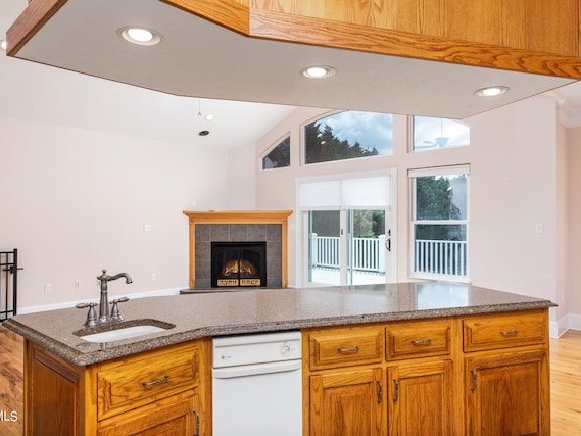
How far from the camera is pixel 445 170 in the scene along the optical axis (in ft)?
17.6

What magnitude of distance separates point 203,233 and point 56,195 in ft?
7.64

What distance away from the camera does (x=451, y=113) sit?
2.22 metres

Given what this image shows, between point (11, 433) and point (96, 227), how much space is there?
4031 mm

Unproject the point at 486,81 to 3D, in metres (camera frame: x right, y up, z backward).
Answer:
(0.78, 0.55, -1.69)

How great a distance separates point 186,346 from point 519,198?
441 centimetres

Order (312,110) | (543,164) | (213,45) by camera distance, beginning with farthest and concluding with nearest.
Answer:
(312,110) → (543,164) → (213,45)

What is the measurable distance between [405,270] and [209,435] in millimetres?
4397

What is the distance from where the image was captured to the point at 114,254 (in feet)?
21.7

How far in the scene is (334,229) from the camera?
6.75m

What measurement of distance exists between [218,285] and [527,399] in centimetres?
569

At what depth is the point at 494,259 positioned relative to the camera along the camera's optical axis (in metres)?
5.00

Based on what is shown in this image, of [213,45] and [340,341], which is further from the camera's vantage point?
[340,341]

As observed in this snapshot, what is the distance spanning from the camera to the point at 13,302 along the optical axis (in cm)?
548

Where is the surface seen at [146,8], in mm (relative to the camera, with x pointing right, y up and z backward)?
(-374, 543, -1097)

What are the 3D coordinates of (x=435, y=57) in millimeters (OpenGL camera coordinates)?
(490, 541, -1427)

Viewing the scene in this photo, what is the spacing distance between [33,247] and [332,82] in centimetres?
560

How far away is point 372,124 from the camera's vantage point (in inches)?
247

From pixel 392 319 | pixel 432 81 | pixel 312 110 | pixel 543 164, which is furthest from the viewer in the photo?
pixel 312 110

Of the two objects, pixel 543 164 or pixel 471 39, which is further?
pixel 543 164

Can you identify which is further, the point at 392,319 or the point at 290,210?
the point at 290,210

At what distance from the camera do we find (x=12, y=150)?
566 centimetres

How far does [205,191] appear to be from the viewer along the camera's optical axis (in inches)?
308
